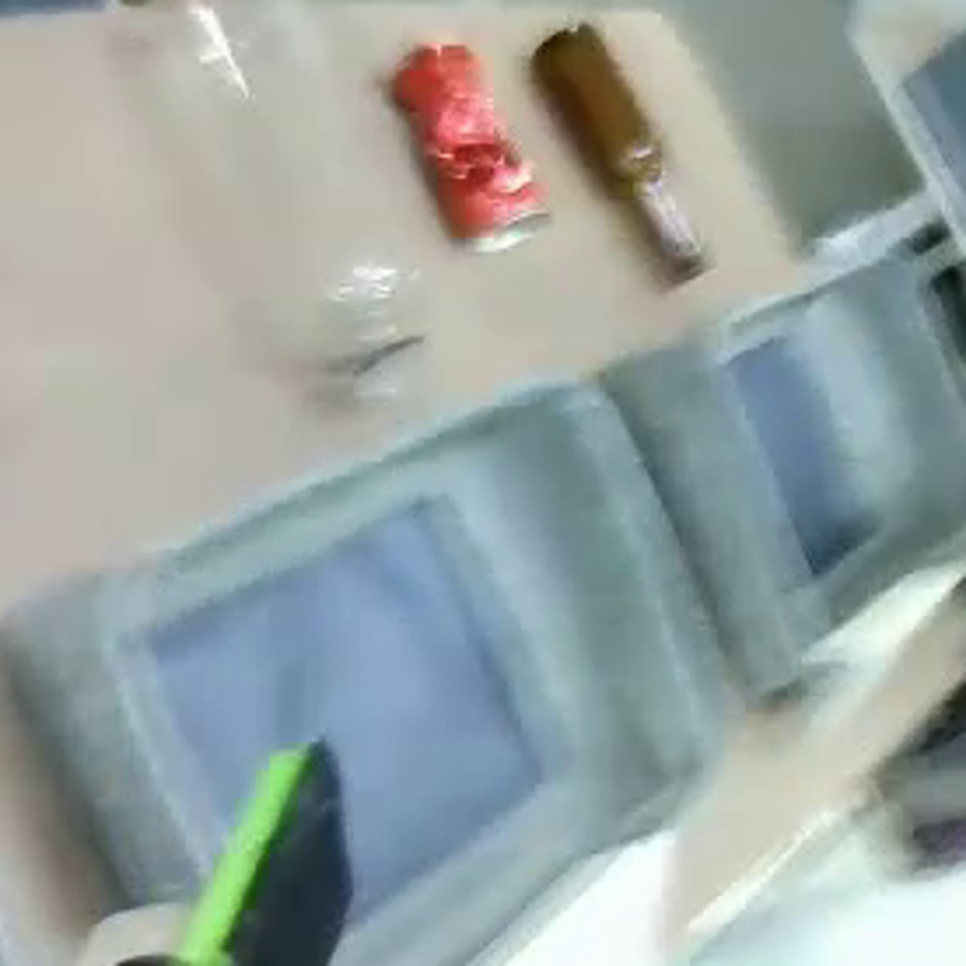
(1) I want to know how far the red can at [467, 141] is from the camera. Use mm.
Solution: About 736 mm.
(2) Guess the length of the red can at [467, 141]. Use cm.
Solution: About 13.2 cm.
